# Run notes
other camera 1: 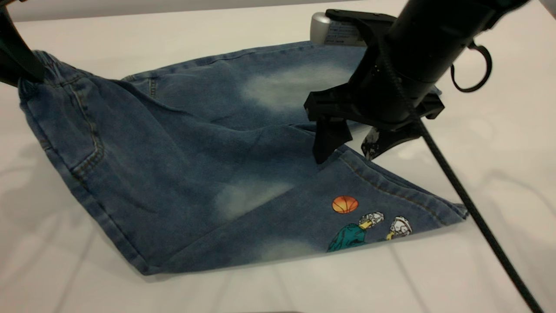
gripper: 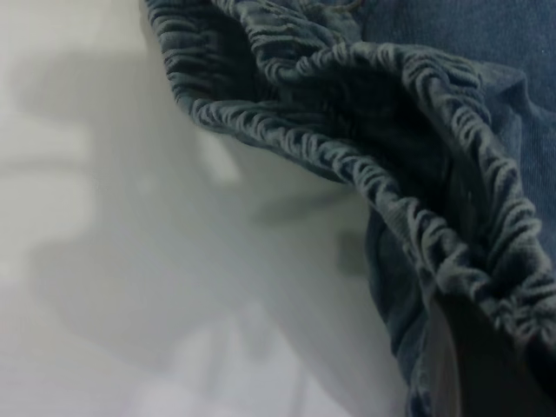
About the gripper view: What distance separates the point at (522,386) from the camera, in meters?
0.091
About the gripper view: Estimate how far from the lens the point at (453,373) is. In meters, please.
0.095
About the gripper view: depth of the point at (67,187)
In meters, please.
0.286
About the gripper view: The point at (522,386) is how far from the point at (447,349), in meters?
0.015
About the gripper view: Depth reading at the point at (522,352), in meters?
0.100
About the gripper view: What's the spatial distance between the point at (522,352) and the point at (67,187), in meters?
0.248
